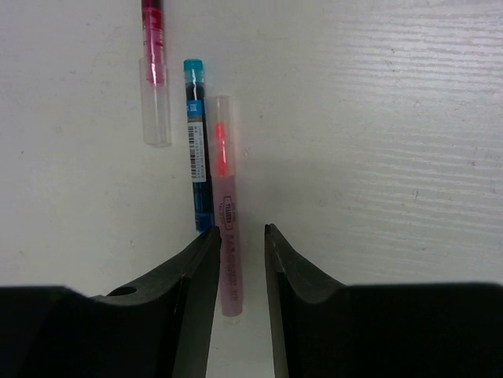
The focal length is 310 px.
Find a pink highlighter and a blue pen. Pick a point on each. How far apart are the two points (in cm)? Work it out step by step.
Pink highlighter: at (222, 161), depth ~ 15.7 cm
Blue pen: at (192, 66), depth ~ 15.2 cm
Offset across the image ~ 4.8 cm
Depth offset = 15.7 - 15.2 = 0.5 cm
Straight-line distance = sqrt(offset across the image**2 + depth offset**2) = sqrt(4.8**2 + 0.5**2) = 4.8 cm
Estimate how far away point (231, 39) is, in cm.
14.9
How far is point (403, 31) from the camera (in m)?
0.130
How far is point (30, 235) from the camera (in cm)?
20.3
